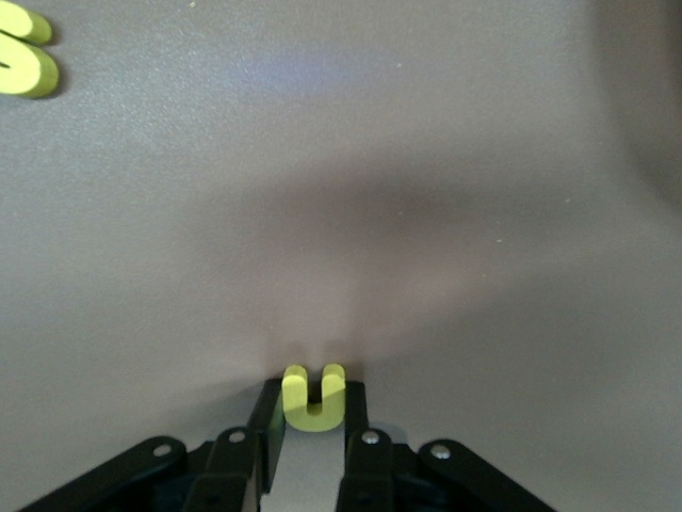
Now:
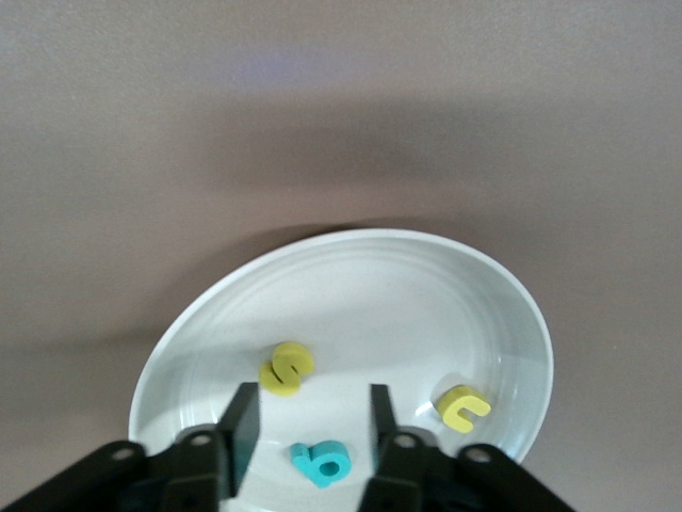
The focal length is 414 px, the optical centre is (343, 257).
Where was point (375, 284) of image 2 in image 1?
out of view
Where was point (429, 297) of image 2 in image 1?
out of view
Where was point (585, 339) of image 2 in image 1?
out of view
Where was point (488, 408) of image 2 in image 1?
out of view
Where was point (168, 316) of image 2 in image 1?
out of view
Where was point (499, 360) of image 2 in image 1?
out of view
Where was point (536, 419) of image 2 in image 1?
out of view
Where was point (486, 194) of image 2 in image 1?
out of view
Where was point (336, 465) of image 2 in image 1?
out of view
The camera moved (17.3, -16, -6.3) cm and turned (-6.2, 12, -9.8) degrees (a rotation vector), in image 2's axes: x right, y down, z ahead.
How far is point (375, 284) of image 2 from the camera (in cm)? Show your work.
Same point in image 1: out of view, so can't triangulate
Estimated depth ≈ 18.6 cm
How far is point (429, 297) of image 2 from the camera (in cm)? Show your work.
Same point in image 1: out of view, so can't triangulate
Estimated depth ≈ 19.3 cm
